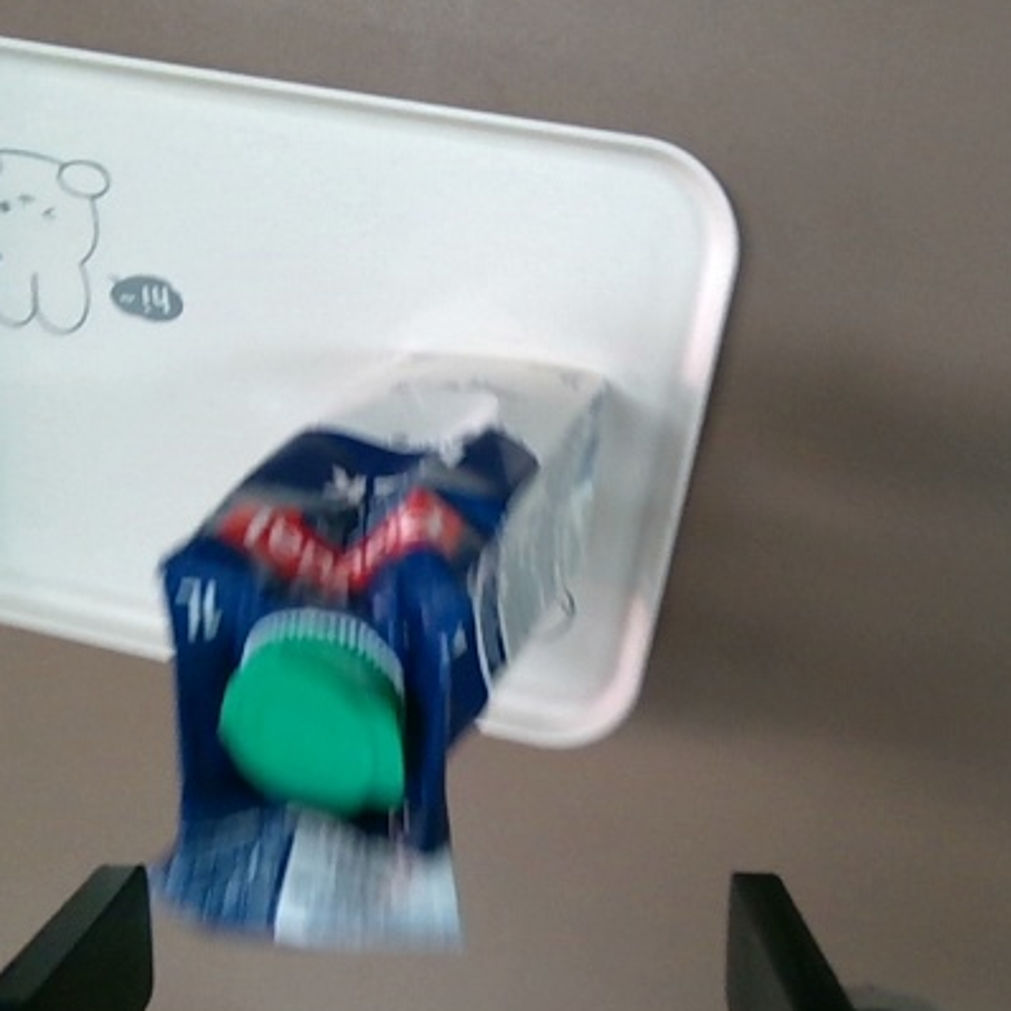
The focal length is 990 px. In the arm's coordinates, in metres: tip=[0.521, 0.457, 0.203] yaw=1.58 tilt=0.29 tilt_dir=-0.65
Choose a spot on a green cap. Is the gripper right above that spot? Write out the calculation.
Green cap: pixel (313, 694)
Spot straight below the gripper: (569, 548)
Offset right in the picture: about -0.027 m
Offset up in the picture: about 0.028 m (measured in the arm's xy plane; from this camera angle, the point appears below the landing spot)
Picture right, in the arm's axes = (cos(yaw), sin(yaw)) = (cos(1.58), sin(1.58)) = (-0.009, 1.000)
Picture up, in the arm's axes = (-sin(yaw), cos(yaw)) = (-1.000, -0.009)
Move = offset right * picture right + offset up * picture up = -0.027 * (-0.009, 1.000) + 0.028 * (-1.000, -0.009) = (-0.028, -0.027) m
New position = tip + move = (0.521, 0.457) + (-0.028, -0.027) = (0.493, 0.430) m
Length of the move = sqrt((-0.028)^2 + (-0.027)^2) = 0.039 m
Lined up (within 0.02 m)? 0.039 >= 0.02, so no
